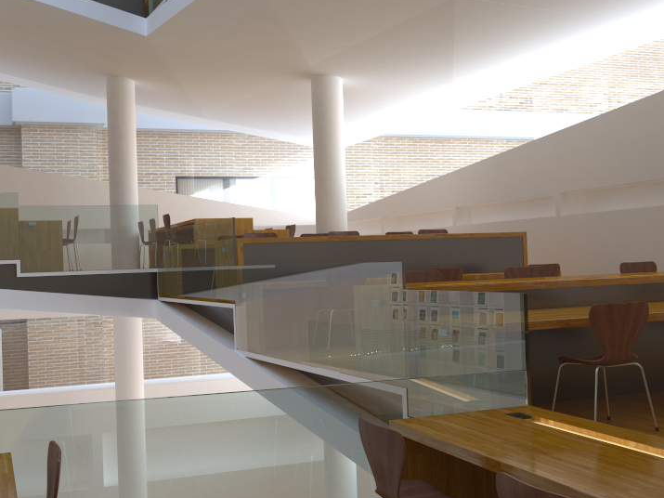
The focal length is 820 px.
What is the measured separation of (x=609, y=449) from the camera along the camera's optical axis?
312 cm

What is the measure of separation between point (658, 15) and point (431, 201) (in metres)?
4.54

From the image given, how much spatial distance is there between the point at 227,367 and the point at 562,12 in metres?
4.71

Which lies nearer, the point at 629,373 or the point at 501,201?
the point at 629,373

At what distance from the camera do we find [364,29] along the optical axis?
8.91 meters

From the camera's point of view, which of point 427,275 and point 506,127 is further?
point 506,127

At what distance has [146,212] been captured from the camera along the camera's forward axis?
979 centimetres

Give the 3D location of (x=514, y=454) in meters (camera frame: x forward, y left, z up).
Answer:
(3.06, -0.66, -0.75)

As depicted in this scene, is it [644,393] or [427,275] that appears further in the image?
[427,275]

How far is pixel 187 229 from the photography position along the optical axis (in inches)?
345

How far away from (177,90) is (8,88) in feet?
10.5

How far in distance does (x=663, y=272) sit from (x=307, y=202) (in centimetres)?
969

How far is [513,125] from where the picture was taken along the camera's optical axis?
10.5 m

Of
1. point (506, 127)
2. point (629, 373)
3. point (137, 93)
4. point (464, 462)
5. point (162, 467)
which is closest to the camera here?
point (162, 467)

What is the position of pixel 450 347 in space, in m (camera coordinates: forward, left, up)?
(4.63, -0.66, -0.54)

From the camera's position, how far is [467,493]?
12.6 ft

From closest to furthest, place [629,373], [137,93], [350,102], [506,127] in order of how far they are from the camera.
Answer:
[629,373] < [506,127] < [350,102] < [137,93]

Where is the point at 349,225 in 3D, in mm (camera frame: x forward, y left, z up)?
(15271, -320, 438)

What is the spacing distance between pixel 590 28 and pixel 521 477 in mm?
6821

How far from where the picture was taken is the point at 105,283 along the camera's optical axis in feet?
32.3

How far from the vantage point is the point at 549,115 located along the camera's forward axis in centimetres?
982

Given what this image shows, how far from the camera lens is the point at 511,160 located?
1031 cm

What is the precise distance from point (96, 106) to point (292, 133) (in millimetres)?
3583
